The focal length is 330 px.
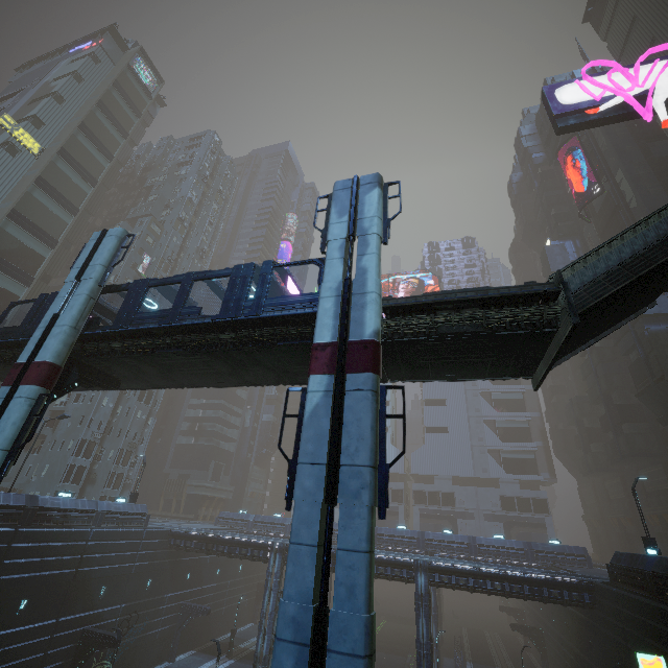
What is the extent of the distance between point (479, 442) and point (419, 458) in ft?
41.7

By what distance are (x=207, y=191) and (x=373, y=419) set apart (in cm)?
7669

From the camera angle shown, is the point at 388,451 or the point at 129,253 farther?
the point at 388,451

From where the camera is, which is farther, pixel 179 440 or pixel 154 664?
pixel 179 440

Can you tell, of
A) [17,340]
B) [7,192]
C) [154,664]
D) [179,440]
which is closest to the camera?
[17,340]

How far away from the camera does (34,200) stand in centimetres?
4134

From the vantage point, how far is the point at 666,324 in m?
36.0

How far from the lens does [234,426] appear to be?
244ft

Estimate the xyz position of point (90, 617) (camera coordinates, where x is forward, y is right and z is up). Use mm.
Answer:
(27875, -20340, -23650)

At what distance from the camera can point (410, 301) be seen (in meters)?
12.0

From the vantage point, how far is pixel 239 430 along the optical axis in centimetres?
7600

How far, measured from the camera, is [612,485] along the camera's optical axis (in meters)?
52.2

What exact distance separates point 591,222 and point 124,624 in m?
76.2

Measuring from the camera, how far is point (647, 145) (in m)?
43.9

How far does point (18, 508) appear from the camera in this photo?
24.2m

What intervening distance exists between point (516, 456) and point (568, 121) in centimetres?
5810

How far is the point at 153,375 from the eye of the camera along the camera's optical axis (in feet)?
57.6

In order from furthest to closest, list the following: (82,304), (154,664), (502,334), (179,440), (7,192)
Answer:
(179,440) > (7,192) > (154,664) > (82,304) > (502,334)

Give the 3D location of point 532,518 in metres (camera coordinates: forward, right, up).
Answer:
(59.97, 35.70, -33.08)

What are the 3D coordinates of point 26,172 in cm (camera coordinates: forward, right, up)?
(4278, -3937, 2066)

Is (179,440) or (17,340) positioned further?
(179,440)

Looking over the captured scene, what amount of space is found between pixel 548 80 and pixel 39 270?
91.9 m

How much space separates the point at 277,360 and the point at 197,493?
59388 mm
